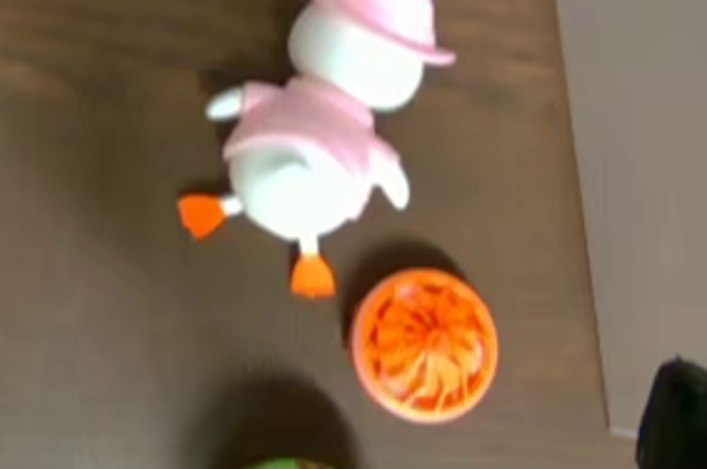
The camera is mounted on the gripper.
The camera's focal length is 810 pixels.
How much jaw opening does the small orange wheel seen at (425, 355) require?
Around 5.2cm.
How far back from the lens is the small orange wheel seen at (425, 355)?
Around 28.3cm.
